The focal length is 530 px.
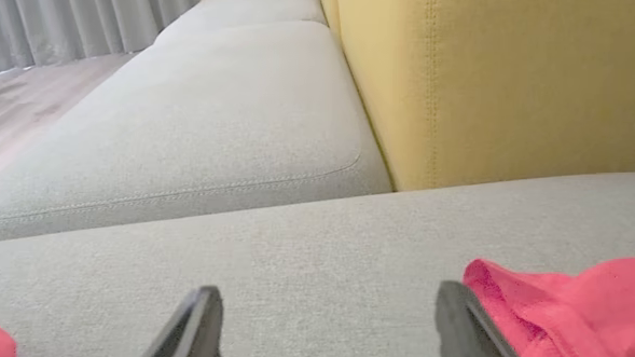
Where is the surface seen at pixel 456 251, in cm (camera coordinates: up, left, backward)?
(-5.2, -9.8, -36.8)

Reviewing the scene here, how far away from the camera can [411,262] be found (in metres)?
0.36

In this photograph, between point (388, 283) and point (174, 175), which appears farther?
point (174, 175)

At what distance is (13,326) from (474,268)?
298 millimetres

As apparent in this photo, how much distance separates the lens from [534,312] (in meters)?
0.25

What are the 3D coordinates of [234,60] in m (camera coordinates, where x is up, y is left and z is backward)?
(0.231, 0.166, -1.110)

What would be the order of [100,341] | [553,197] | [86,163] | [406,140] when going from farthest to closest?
[86,163]
[406,140]
[553,197]
[100,341]

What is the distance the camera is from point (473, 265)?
28.6 centimetres

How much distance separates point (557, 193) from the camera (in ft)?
1.49

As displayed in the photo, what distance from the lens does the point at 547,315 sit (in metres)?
0.24

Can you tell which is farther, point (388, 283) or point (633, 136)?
point (633, 136)

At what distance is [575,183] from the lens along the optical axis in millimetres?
476

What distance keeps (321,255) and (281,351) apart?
10.3 cm

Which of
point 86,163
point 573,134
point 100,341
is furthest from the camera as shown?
point 86,163

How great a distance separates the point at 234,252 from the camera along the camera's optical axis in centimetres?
40.0

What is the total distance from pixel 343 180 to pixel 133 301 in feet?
1.17

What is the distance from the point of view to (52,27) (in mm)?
3769

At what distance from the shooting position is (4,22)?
3.75m

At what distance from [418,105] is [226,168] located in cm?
24.3

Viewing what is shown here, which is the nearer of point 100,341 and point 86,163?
point 100,341

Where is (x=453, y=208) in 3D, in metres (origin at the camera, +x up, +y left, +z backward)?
(-0.026, -0.112, -0.439)

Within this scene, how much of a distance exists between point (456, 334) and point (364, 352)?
0.664 feet

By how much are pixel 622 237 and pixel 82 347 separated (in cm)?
36.8
